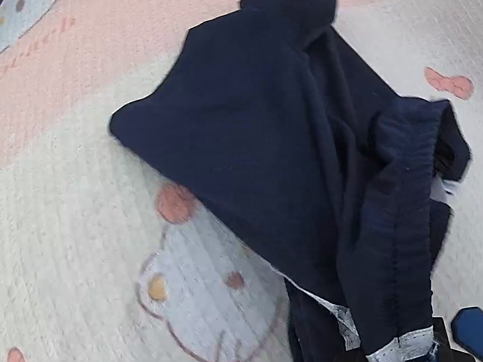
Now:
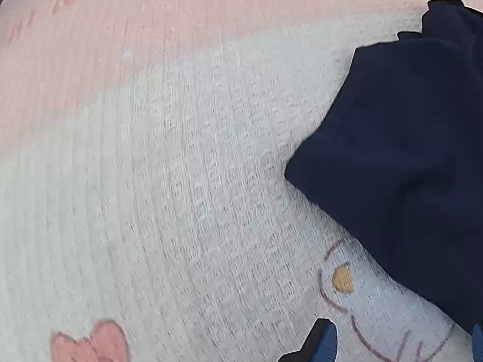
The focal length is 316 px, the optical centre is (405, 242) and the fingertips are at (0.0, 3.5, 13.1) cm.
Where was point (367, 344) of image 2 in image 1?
[185, 348]
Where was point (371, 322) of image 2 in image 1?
[186, 326]
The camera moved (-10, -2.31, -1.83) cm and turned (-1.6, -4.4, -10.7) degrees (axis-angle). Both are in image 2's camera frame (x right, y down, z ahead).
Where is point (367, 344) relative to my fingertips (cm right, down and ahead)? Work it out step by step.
Match in image 1: (185, 348)
Lens distortion: too large to triangulate
Estimated depth ≈ 16.6 cm
Right of the camera ≈ -2.1 cm
Down from the camera ≈ 5.6 cm
From the fingertips = (right, down, depth) - fingertips = (-2.1, 5.6, 16.6) - (0.0, 3.5, 13.1) = (-2.1, 2.1, 3.5) cm
Between the fingers? no
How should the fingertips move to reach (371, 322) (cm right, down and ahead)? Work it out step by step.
Match in image 1: (186, 326)
Lens distortion: too large to triangulate
Estimated depth ≈ 17.0 cm
Right of the camera ≈ -1.9 cm
Down from the camera ≈ 4.5 cm
From the fingertips = (right, down, depth) - fingertips = (-1.9, 4.5, 17.0) - (0.0, 3.5, 13.1) = (-1.9, 1.0, 3.9) cm
Between the fingers? no
